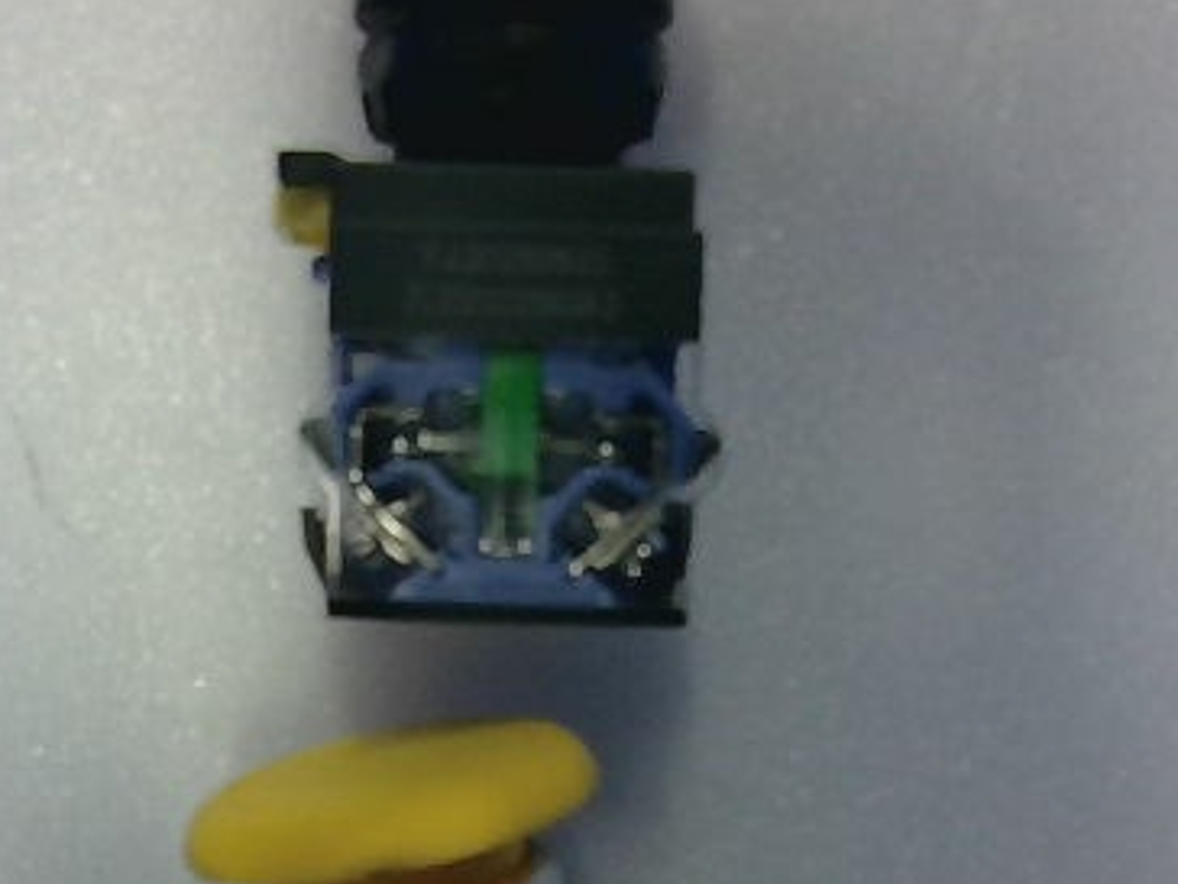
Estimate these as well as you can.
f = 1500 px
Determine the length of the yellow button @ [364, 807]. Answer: 38 mm
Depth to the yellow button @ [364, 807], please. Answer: 133 mm
